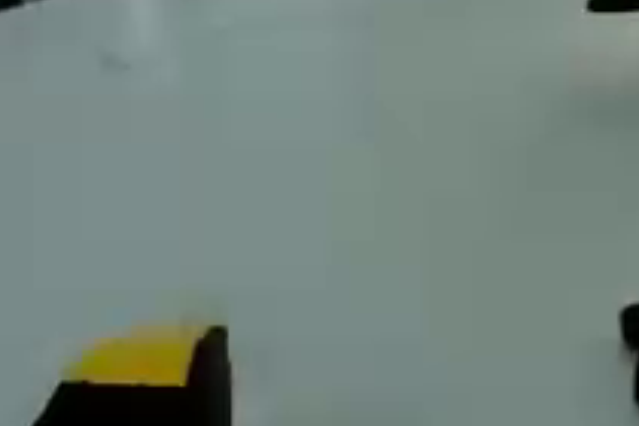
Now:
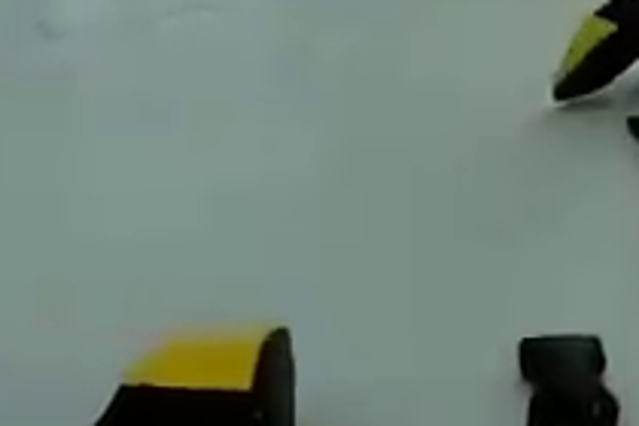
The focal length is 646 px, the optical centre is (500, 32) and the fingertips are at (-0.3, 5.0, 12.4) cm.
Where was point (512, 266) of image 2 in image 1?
[592, 243]
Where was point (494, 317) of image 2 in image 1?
[577, 293]
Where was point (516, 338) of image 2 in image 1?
[618, 307]
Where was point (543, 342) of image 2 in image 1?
out of view
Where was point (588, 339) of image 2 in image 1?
out of view
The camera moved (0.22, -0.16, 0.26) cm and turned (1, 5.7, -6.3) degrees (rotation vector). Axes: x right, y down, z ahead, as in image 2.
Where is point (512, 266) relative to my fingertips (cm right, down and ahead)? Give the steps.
In image 1: (592, 243)
Lens distortion: small
With the camera's turn undone = (592, 243) rotated by (-1, -5.7, 6.3) degrees = (503, 259)
Parallax in x = 503 - 512 = -9 px, too small to triangulate
Depth by eye: about 17.3 cm
Right of the camera: about 0.3 cm
Down from the camera: about 6.6 cm
From the fingertips = (right, down, depth) - fingertips = (0.3, 6.6, 17.3) - (-0.3, 5.0, 12.4) = (0.6, 1.6, 4.9) cm
If I closed now, would that point be between the fingertips? no
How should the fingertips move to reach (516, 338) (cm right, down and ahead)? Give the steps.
In image 1: (618, 307)
Lens distortion: too large to triangulate
Depth by eye: about 14.3 cm
Right of the camera: about 0.4 cm
Down from the camera: about 7.3 cm
From the fingertips = (right, down, depth) - fingertips = (0.4, 7.3, 14.3) - (-0.3, 5.0, 12.4) = (0.7, 2.3, 1.9) cm
If I closed now, would that point be between the fingertips? no
